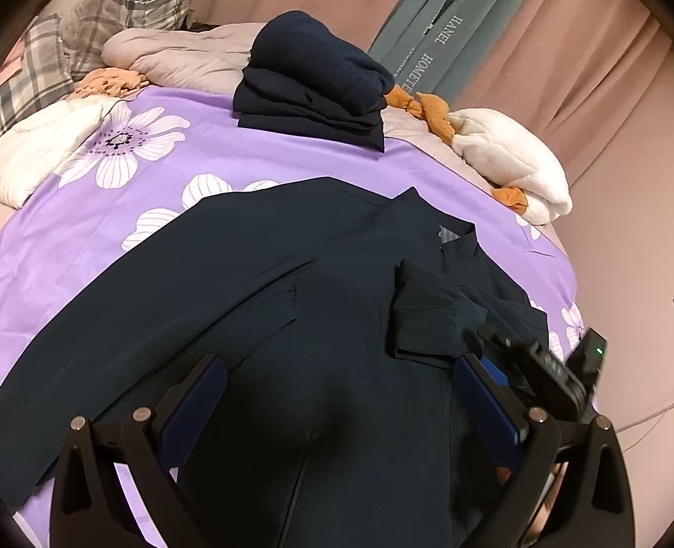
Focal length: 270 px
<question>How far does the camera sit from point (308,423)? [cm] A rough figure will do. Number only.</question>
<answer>20</answer>
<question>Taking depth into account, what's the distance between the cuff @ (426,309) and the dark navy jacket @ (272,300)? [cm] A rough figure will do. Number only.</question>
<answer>16</answer>
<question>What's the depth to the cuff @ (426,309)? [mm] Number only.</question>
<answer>280</answer>
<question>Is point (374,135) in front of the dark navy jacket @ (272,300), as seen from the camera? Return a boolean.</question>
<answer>false</answer>
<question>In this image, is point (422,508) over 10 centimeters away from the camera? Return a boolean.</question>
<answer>true</answer>
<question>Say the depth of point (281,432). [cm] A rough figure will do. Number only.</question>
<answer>18</answer>
